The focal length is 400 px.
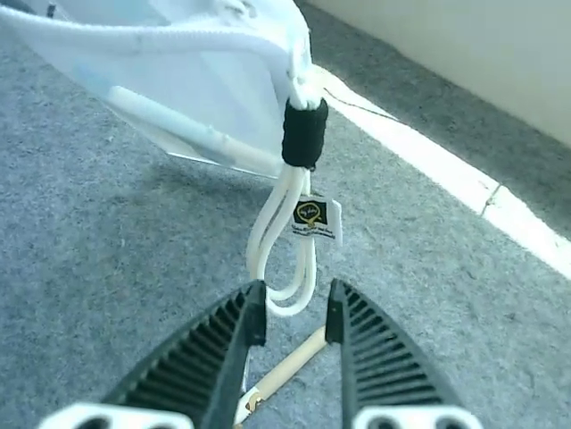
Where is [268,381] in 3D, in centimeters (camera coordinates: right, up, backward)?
(-1.7, -10.3, -25.0)

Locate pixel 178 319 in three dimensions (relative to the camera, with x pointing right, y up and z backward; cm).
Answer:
(-7.9, -7.1, -27.3)

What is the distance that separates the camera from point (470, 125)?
415mm

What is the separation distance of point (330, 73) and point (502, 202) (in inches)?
8.91

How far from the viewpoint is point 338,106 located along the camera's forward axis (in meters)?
0.42

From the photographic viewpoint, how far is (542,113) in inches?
16.12

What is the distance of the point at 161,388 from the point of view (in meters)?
0.08

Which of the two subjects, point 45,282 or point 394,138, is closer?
point 45,282

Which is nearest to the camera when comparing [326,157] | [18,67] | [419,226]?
[419,226]

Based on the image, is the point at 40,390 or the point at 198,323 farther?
the point at 40,390

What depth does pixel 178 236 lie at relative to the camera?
312mm

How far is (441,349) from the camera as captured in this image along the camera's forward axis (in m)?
0.27

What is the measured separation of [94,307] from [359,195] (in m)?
0.22

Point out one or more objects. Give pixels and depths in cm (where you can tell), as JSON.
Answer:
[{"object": "black band", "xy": [303, 134]}, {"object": "white loop strap", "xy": [283, 249], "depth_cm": 31.1}, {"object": "small tag", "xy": [311, 218]}]

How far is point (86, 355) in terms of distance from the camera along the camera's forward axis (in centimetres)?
25.5

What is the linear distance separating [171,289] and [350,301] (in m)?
0.20

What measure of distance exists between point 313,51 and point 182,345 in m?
0.44

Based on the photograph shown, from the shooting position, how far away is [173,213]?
32.5 centimetres
